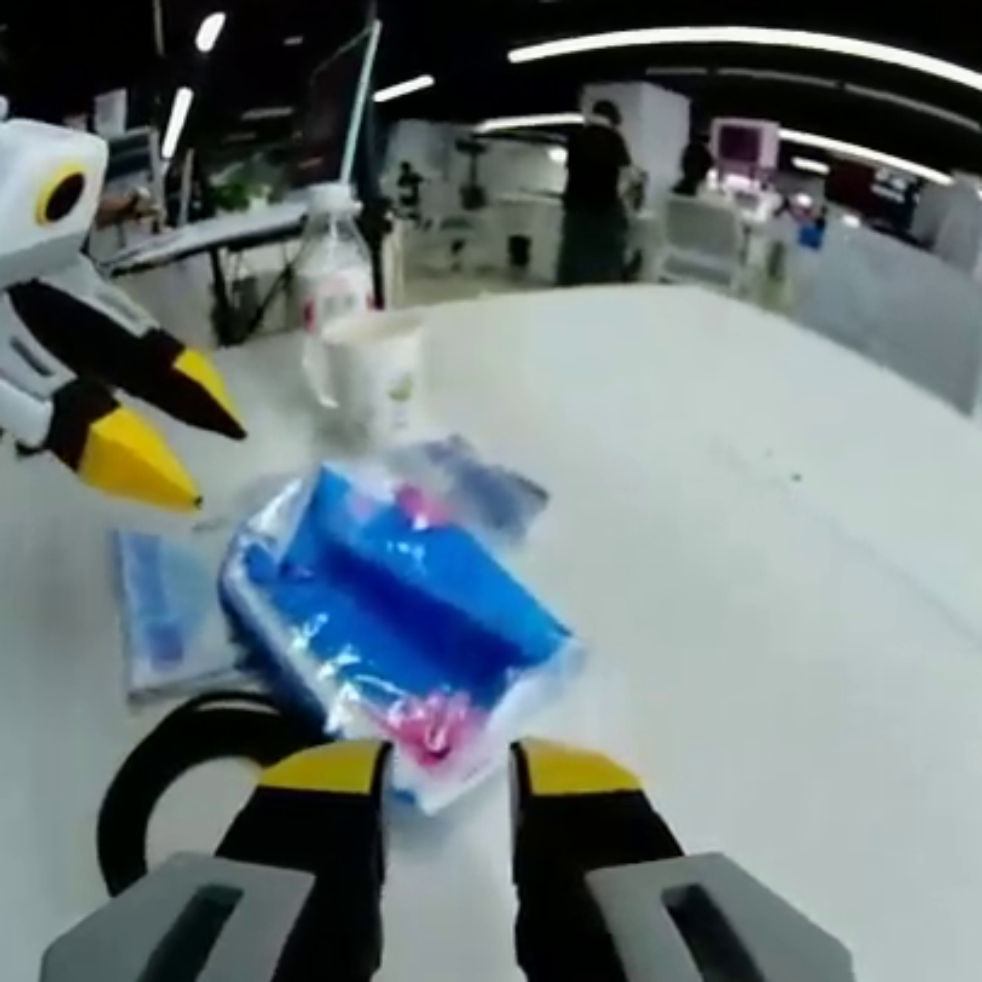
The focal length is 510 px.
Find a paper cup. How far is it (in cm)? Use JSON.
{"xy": [373, 349], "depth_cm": 29.1}
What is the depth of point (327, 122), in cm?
52.5
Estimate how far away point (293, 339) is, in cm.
55.7
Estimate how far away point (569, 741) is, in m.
0.177
